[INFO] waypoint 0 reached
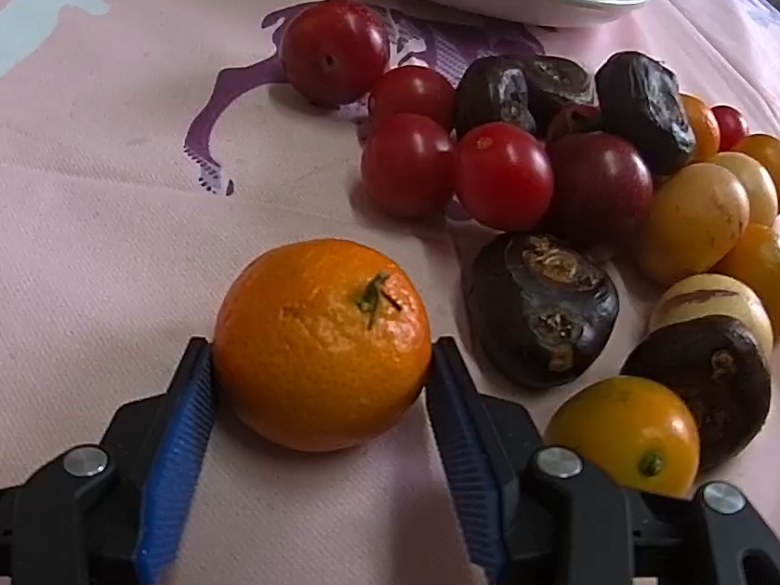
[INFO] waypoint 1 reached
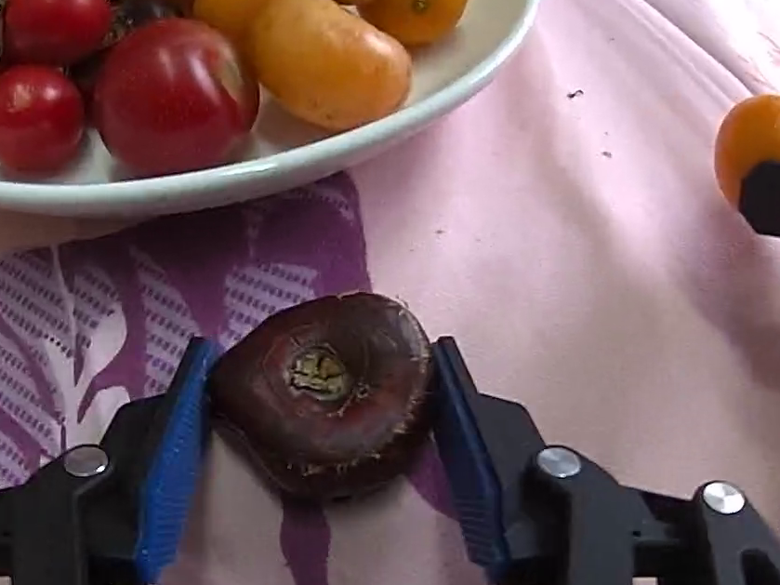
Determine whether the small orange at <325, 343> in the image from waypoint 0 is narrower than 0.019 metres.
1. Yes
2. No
2. No
